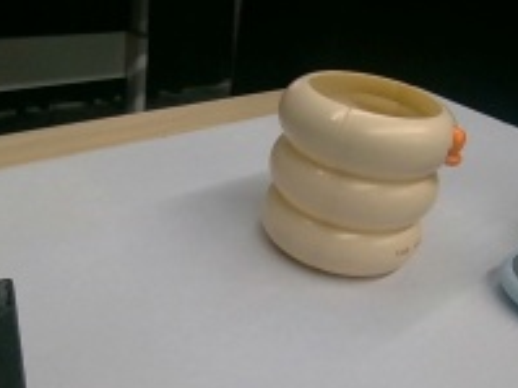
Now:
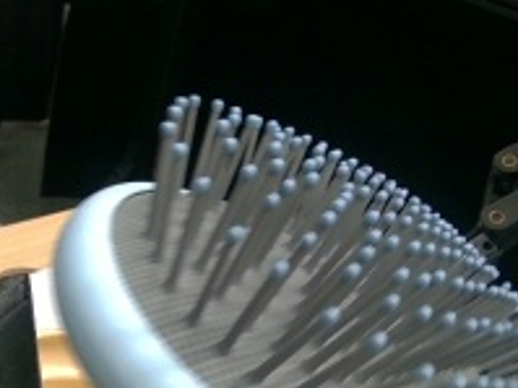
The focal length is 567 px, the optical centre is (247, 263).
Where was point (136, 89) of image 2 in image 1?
[312, 30]
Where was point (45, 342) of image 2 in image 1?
[339, 82]
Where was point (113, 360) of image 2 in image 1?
moved
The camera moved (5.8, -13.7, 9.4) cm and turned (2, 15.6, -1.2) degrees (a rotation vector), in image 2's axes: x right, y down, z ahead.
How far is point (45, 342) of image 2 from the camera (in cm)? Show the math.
Match in image 1: (339, 82)
Lens distortion: small
With the camera's turn undone = (339, 82) rotated by (-2, -15.6, 1.2) degrees = (187, 105)
Shift in y = 105 − 342 = -237 px
Pixels from centre = 105 − 263 = -158 px
Depth = (focal length × move down − pixels from centre × move ahead) ÷ shift = (567 × (-13.7) − (-158) × 9.4) ÷ (-237) = (-7767.9 − (-1485.2)) ÷ (-237) = -6282.7 ÷ (-237) = 26.5 cm
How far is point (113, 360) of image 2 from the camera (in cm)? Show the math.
Match in image 1: it moved, so can't triangulate
Depth by eye ≈ 7.7 cm
